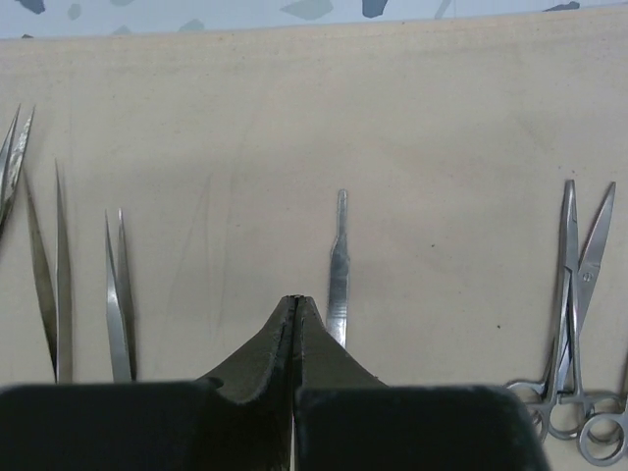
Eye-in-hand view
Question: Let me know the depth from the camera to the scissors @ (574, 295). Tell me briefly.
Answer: 18.9 centimetres, roughly.

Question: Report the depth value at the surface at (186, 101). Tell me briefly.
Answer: Depth: 18.5 centimetres.

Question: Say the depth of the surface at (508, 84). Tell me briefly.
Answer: Maybe 18.1 centimetres.

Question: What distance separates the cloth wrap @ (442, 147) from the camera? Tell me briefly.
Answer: 18.5 centimetres or so.

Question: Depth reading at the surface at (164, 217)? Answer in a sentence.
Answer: It's 19.2 centimetres away.

